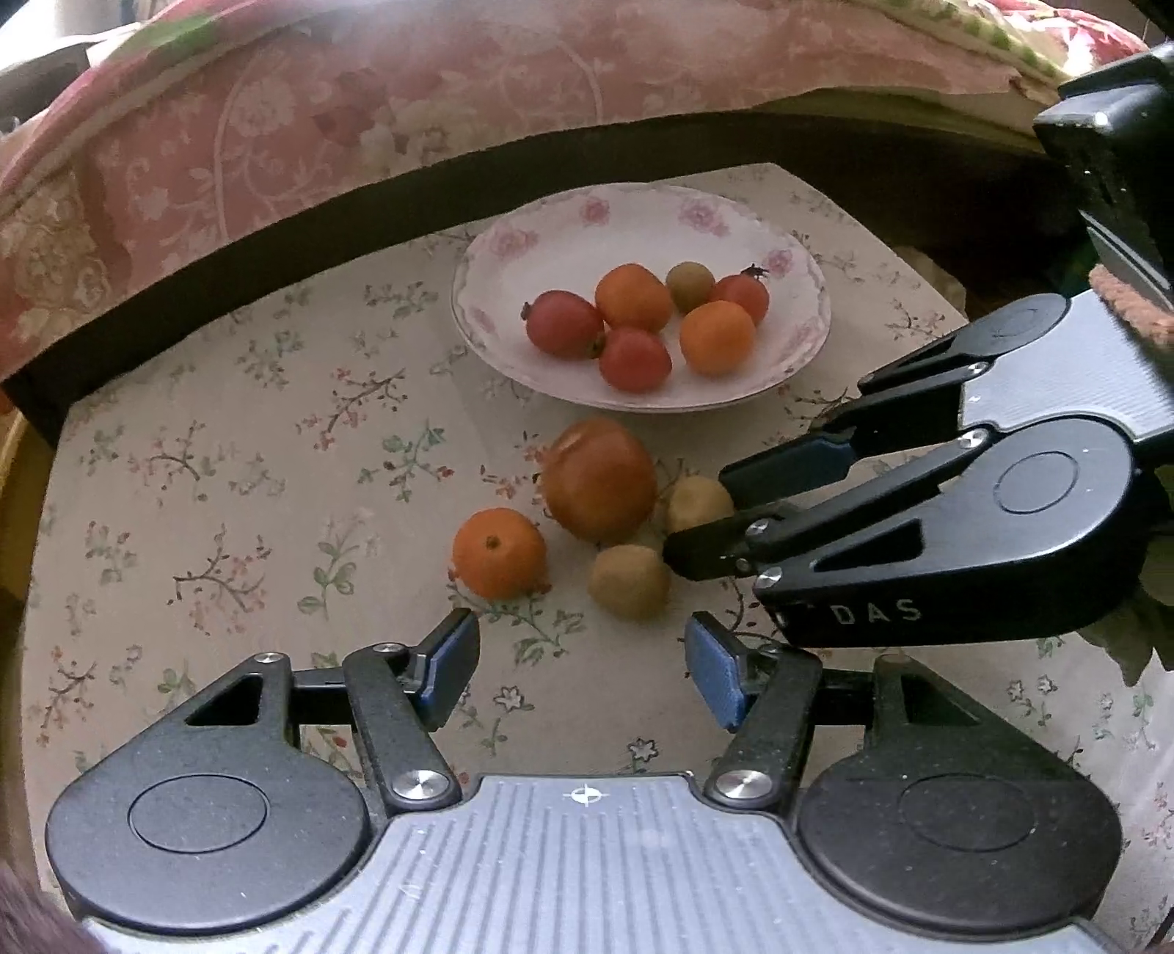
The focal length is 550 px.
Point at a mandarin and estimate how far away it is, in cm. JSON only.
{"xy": [499, 551], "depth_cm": 18.2}
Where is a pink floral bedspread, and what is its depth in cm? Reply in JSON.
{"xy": [293, 110], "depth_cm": 22.8}
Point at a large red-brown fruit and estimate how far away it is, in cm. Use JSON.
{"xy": [599, 478], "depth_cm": 18.4}
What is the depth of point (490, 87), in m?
0.264
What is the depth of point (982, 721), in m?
0.060
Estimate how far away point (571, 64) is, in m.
0.269
